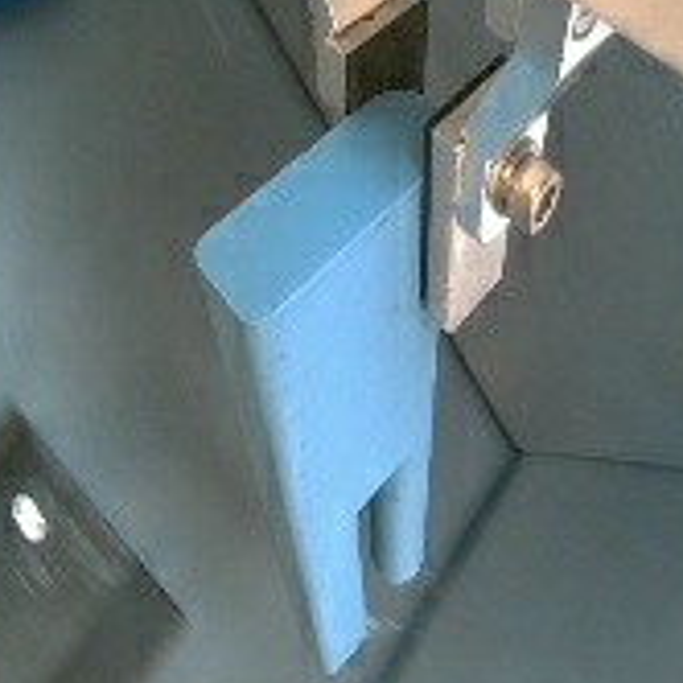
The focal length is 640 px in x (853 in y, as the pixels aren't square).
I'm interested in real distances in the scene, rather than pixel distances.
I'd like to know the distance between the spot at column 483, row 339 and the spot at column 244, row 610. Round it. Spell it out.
Nineteen centimetres
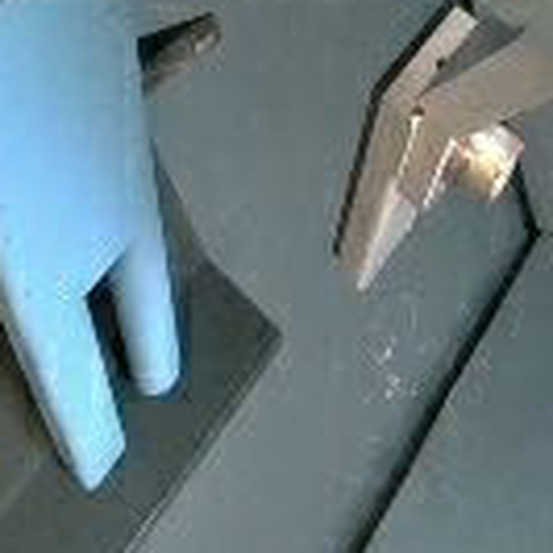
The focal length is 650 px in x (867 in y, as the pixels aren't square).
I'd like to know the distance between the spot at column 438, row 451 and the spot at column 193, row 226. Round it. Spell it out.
Seventeen centimetres
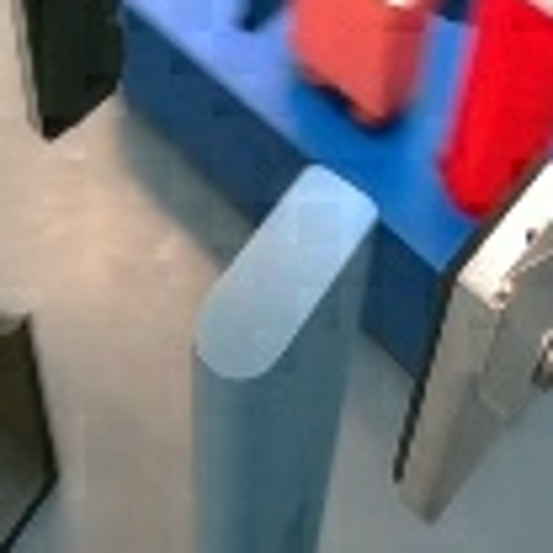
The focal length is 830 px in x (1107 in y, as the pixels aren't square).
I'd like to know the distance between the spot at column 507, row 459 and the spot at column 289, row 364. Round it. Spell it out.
Nineteen centimetres
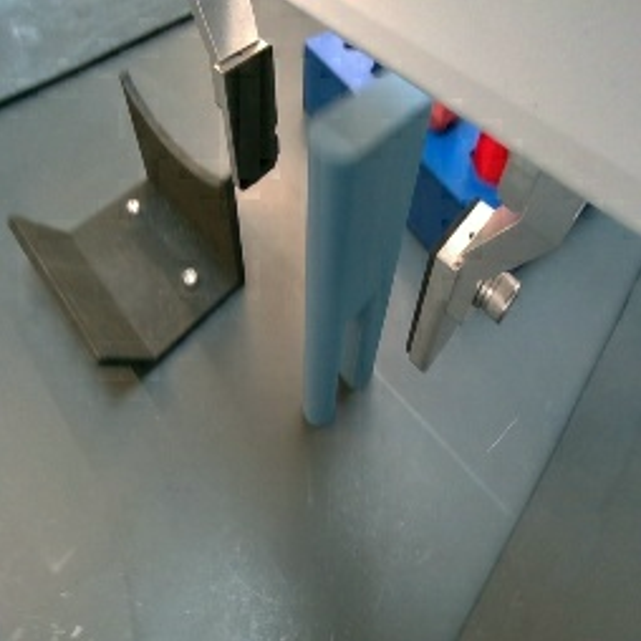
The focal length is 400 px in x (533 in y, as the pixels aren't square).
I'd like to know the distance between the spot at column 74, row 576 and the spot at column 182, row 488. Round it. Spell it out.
Six centimetres
